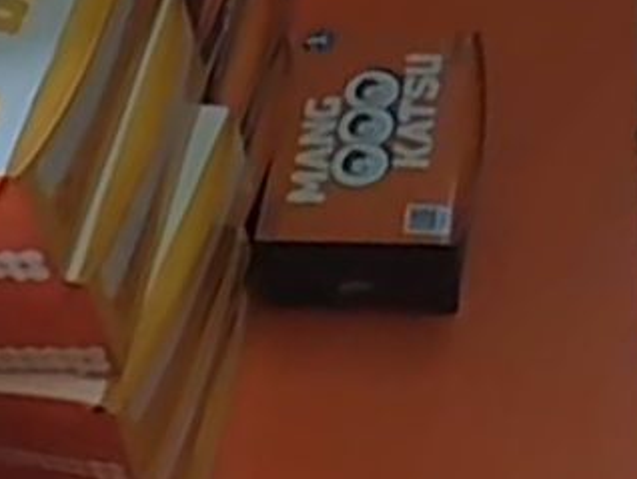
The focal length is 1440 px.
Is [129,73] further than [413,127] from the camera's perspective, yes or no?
No

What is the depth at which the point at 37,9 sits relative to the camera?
0.56m

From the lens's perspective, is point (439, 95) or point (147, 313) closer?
point (147, 313)

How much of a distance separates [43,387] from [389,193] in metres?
0.28

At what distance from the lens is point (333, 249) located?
798 millimetres

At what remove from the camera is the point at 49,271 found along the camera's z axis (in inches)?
21.15

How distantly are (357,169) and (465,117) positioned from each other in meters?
0.07

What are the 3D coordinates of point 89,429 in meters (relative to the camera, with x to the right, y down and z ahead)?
(-0.096, 0.079, 0.609)

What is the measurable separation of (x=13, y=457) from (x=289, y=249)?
213mm

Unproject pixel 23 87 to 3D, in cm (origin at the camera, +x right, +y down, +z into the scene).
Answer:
(-10.8, -5.6, 52.7)

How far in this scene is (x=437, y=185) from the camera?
81.0cm

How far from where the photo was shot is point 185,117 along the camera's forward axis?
665 millimetres

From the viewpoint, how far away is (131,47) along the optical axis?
2.091 feet

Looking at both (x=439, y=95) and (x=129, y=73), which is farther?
(x=439, y=95)

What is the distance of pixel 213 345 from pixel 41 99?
0.843ft

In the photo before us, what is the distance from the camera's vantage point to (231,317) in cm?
78.9

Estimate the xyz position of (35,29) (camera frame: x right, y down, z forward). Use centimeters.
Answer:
(-10.9, -8.1, 55.5)

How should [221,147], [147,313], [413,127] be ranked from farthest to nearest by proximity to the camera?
[413,127] → [221,147] → [147,313]

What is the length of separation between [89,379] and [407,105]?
1.072 ft

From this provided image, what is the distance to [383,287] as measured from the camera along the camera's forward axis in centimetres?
82.0

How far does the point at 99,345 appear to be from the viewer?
0.58 m

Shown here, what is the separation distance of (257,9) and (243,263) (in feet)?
0.57

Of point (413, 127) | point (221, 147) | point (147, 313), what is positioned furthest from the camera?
point (413, 127)
